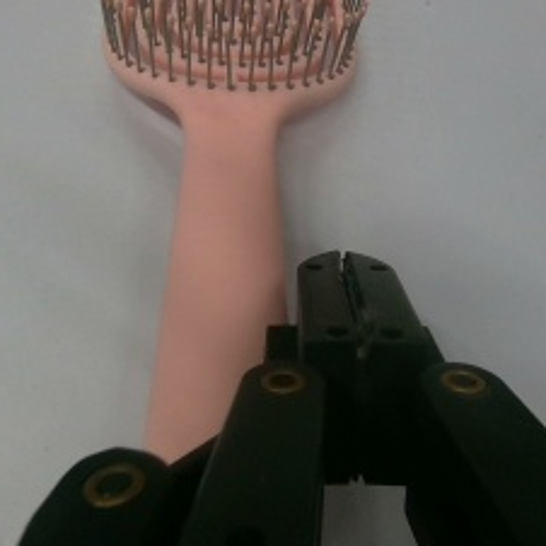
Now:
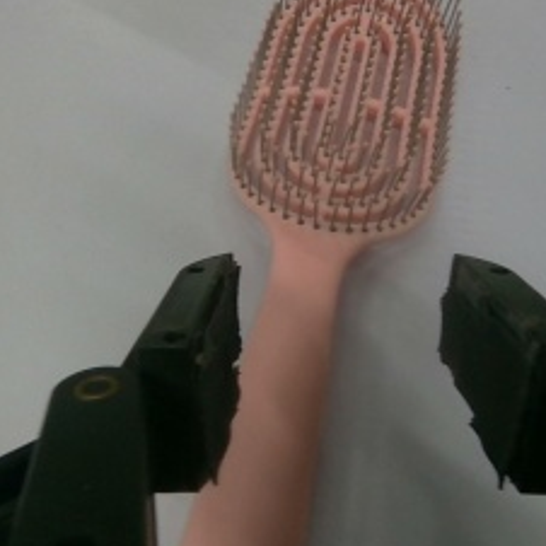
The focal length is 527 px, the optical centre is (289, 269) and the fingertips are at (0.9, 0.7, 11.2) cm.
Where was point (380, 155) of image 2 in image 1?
[287, 16]
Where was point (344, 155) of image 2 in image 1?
[245, 18]
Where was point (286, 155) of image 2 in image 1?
[176, 26]
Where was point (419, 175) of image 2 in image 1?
[335, 32]
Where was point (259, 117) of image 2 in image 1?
out of view
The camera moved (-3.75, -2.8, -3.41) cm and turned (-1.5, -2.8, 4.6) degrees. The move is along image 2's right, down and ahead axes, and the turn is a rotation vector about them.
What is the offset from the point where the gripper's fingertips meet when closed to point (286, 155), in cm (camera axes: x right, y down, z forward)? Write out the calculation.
Same point in image 1: (176, 26)
Lens distortion: small
Corrected for the turn = (176, 26) rotated by (1.5, 2.8, -4.6) degrees = (182, 21)
Parallax in y = 21 - 155 = -134 px
Pixels from centre = 21 - 269 = -248 px
Depth = (focal length * move down - pixels from centre * move ahead) / parallax = (527 * (-2.8) - (-248) * (-3.41)) / (-134) = (-1475.6 - 845.68) / (-134) = -2321.28 / (-134) = 17.3 cm
Right of the camera = (x - centre x) * depth / focal length = (286 - 289) * 17.3 / 527 = -0.1 cm
Down from the camera = (y - centre y) * depth / focal length = (155 - 269) * 17.3 / 527 = -3.7 cm
Offset = (right, down, depth) - fingertips = (-0.1, -3.7, 17.3) - (0.9, 0.7, 11.2) = (-1.0, -4.4, 6.1) cm
If I closed now, would that point be between the fingertips? no
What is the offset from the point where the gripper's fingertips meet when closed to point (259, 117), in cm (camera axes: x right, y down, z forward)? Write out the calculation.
Same point in image 1: out of view, so can't triangulate
Depth ≈ 18.1 cm
Right of the camera = (x - centre x) * depth / focal length = (259 - 289) * 18.1 / 527 = -1.0 cm
Down from the camera = (y - centre y) * depth / focal length = (117 - 269) * 18.1 / 527 = -5.2 cm
Offset = (right, down, depth) - fingertips = (-1.0, -5.2, 18.1) - (0.9, 0.7, 11.2) = (-1.9, -5.9, 6.9) cm
If I closed now, would that point be between the fingertips? no
